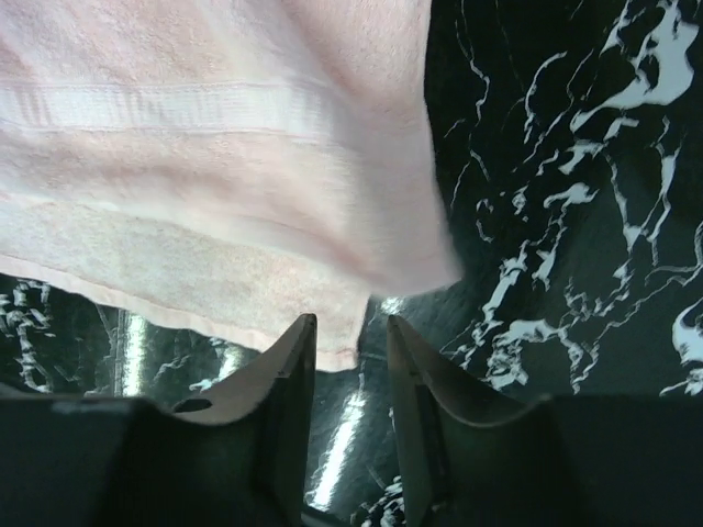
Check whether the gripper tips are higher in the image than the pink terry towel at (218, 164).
No.

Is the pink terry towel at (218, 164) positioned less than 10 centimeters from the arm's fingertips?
No.

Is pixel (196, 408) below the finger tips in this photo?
Yes.

